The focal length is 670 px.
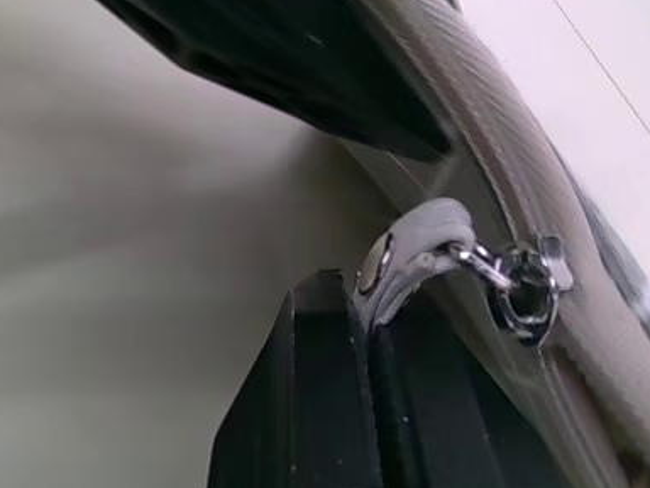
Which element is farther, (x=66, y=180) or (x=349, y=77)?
(x=66, y=180)

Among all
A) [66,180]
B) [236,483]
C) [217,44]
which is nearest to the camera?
[236,483]

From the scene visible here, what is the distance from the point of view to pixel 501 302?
77 millimetres

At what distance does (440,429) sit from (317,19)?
0.06 meters

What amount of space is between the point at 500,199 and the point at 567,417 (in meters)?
0.03

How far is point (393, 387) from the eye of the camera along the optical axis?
0.222ft

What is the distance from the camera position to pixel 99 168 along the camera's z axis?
148 millimetres

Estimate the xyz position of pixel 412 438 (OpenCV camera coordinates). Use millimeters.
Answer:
(8, 18, 63)

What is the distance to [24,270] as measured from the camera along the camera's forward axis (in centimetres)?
13.1

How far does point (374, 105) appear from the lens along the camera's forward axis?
97mm

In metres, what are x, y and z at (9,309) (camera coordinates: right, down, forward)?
(-0.061, 0.013, 0.125)

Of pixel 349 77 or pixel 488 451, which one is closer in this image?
pixel 488 451

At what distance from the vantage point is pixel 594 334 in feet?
0.25

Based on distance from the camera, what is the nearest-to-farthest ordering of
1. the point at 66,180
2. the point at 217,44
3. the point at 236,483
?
1. the point at 236,483
2. the point at 217,44
3. the point at 66,180

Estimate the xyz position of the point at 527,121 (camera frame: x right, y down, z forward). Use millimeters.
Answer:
(24, -14, 81)

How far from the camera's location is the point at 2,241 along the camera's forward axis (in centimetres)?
13.2

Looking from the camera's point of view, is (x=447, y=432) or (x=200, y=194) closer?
(x=447, y=432)

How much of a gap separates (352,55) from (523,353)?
0.155 ft

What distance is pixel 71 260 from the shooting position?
0.14 m

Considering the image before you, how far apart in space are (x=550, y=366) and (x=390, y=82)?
45 millimetres

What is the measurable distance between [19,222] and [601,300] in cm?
11.2

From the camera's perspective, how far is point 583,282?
0.08 metres

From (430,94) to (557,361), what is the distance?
0.116 feet
